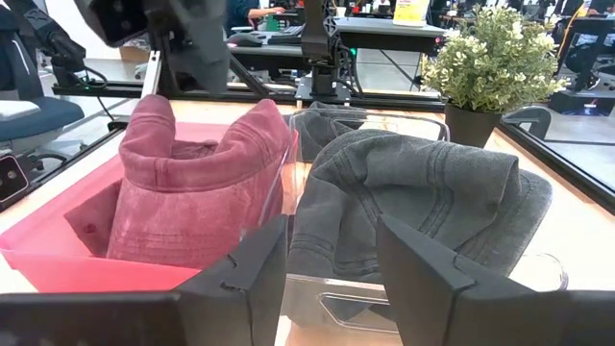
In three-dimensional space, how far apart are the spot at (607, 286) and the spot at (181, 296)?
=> 404 mm
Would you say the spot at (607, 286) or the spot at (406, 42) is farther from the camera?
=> The spot at (406, 42)
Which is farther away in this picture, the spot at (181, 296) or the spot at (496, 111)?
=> The spot at (496, 111)
